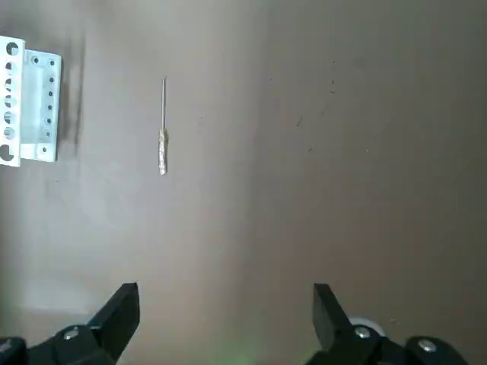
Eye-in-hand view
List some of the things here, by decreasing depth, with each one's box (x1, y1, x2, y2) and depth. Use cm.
1. small screwdriver: [158, 77, 168, 175], 59.7 cm
2. white perforated metal bracket: [0, 36, 62, 167], 55.3 cm

